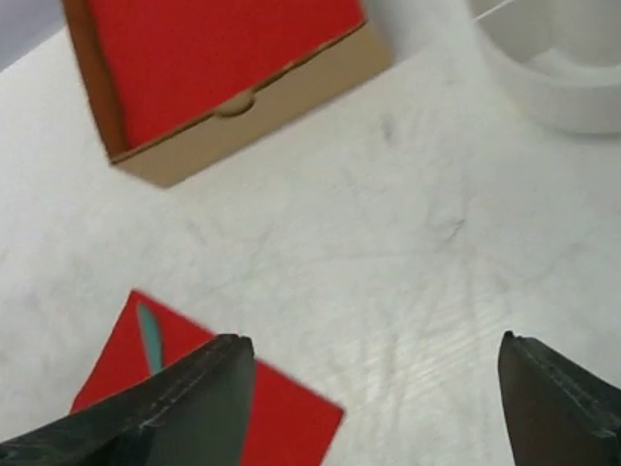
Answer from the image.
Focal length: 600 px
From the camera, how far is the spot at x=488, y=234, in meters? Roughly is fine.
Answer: 0.38 meters.
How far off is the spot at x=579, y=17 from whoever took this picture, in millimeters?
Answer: 306 millimeters.
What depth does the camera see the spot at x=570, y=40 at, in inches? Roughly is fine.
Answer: 13 inches.
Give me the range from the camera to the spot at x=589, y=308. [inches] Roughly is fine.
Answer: 14 inches.
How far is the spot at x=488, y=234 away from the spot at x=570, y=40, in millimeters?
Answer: 126 millimeters.
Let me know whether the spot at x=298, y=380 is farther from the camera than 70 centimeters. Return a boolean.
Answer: False
